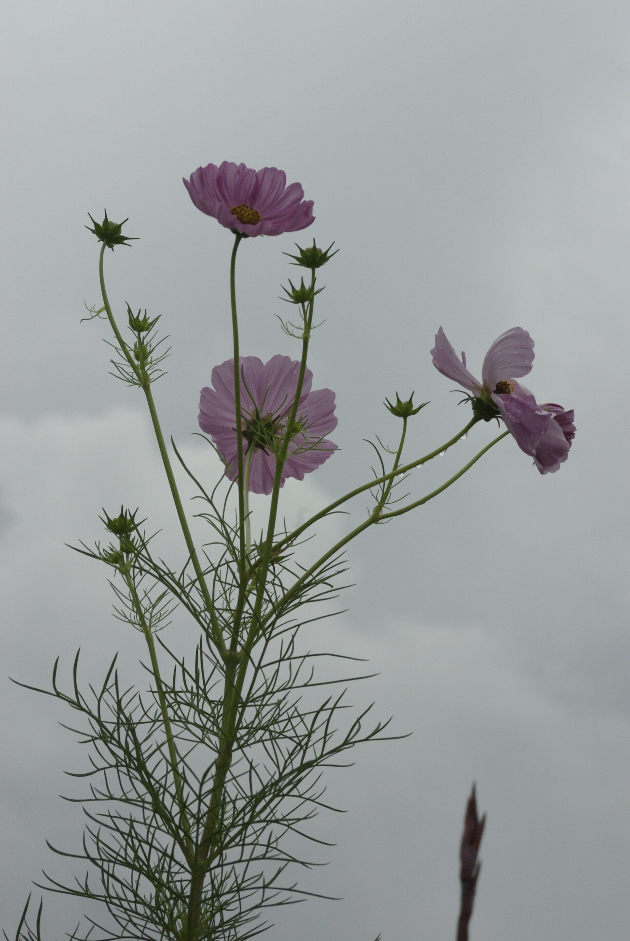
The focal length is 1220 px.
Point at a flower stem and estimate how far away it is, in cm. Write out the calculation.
Position in the image: (252, 631)
Edge pixels: (191, 937), (314, 269)
Size in the image = √((314 - 191)² + (937 - 269)²) = 679 px
Real size ≈ 35.7 cm
Distance from the camera = focal length · real size / size in the image = 1220 · 35.7 / 679 = 64.1 cm
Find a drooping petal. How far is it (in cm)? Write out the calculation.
Position in the image: (537, 427)
Edge pixels: (507, 394), (565, 460)
Size in the image = √((565 - 507)² + (460 - 394)²) = 88 px
Real size ≈ 4.6 cm
Distance from the camera = focal length · real size / size in the image = 1220 · 4.6 / 88 = 63.8 cm
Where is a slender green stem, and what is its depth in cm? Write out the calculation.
Position in the image: (167, 463)
Edge pixels: (102, 248), (223, 652)
Size in the image = √((223 - 102)² + (652 - 248)²) = 422 px
Real size ≈ 22.3 cm
Distance from the camera = focal length · real size / size in the image = 1220 · 22.3 / 422 = 64.5 cm
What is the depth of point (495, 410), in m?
0.650
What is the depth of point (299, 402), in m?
0.662
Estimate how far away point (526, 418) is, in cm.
62.5
